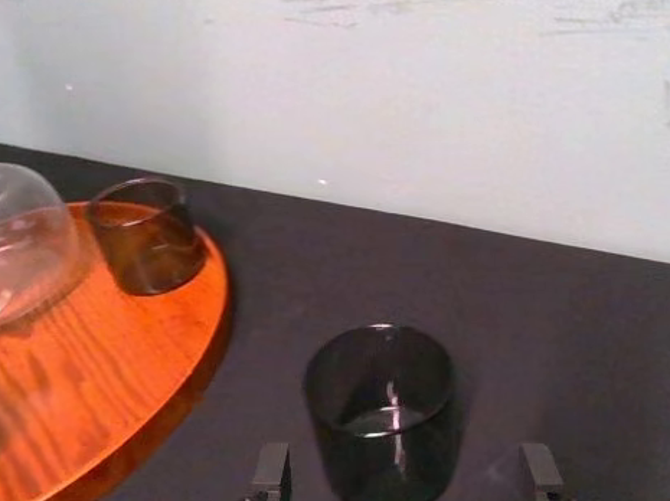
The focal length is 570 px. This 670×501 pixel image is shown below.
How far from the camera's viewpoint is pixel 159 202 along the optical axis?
16.81 inches

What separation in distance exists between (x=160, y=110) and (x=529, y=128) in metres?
0.350

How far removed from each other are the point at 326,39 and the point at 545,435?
0.315m

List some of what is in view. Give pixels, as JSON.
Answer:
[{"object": "glass", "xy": [382, 418]}]

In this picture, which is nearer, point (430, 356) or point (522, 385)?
point (430, 356)

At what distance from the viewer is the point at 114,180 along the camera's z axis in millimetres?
602

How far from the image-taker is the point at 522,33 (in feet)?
1.160

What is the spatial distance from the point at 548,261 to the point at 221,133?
0.315 m

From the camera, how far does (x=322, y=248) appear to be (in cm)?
43.6

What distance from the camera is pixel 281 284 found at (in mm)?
402

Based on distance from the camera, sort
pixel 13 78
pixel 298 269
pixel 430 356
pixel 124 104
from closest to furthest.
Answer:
pixel 430 356 < pixel 298 269 < pixel 124 104 < pixel 13 78

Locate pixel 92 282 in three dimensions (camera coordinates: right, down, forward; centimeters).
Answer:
(-17.7, 2.5, 43.1)

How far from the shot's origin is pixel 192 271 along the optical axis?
41.2 centimetres

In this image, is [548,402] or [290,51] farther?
[290,51]

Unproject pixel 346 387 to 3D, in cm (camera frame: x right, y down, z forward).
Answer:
(0.6, 6.7, 27.3)

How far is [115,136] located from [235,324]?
0.341 m

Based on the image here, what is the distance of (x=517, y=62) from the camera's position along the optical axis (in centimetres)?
36.4

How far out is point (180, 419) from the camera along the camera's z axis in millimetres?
306
